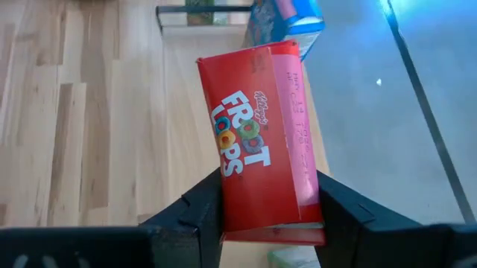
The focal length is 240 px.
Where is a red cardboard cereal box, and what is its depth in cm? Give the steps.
Location: (252, 77)
Opposite edges: (247, 49), (274, 242)
Span in pixels = sqrt((274 - 247)^2 + (242 - 49)^2) = 195 px
Physical span: about 7.0 cm
Depth = focal length * physical span / span in pixels = 240 * 7.0 / 195 = 8.6 cm
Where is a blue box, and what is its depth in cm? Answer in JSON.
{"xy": [285, 19], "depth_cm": 21.1}
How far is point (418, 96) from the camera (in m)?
1.59
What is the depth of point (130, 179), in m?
0.41
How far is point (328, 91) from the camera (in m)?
1.51
